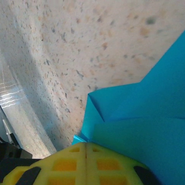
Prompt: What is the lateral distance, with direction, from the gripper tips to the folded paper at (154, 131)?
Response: Right by 0.025 metres

